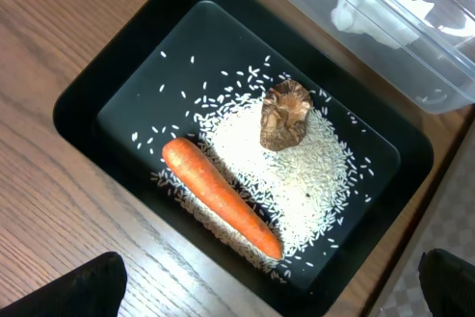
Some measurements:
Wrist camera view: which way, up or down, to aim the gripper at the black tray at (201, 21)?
Looks like up.
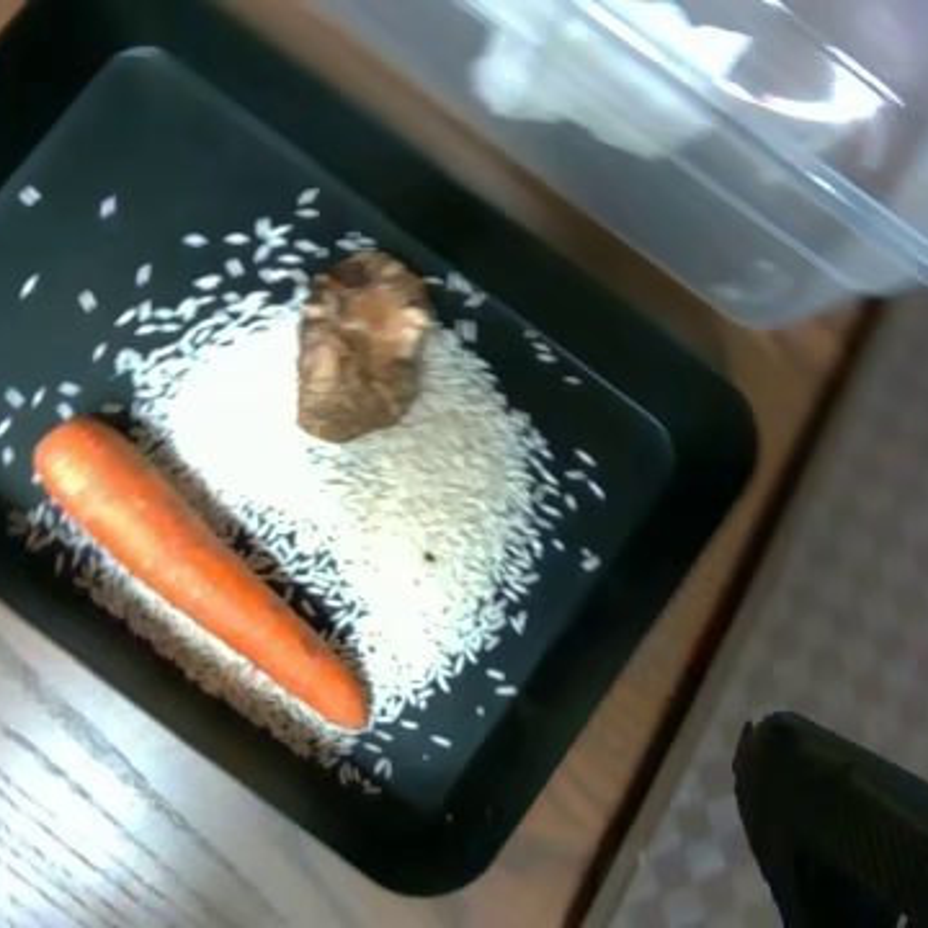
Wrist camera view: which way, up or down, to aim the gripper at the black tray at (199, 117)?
Looks like up.
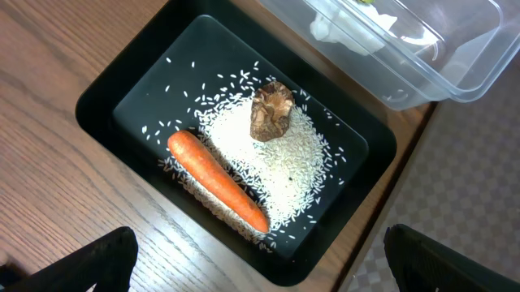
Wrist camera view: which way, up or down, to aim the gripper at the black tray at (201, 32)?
Looks like up.
